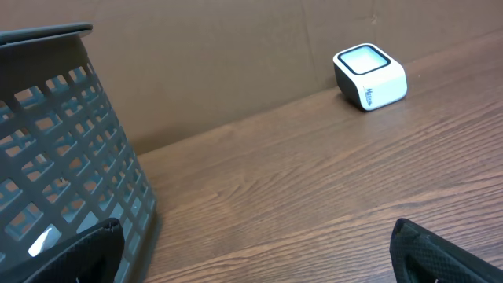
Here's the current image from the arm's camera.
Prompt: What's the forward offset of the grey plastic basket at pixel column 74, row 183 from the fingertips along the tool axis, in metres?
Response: ~0.115 m.

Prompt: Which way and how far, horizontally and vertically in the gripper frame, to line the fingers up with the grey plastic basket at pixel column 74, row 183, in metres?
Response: Left: 0.158 m, down: 0.060 m.

